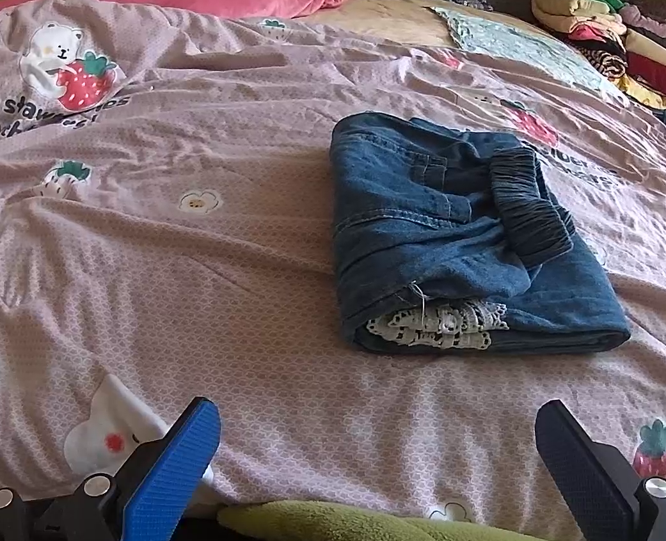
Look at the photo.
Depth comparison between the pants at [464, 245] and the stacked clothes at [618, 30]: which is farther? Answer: stacked clothes
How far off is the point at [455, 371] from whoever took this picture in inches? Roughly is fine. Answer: 8
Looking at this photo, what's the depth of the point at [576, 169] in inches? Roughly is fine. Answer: 15
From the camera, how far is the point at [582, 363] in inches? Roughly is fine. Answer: 8
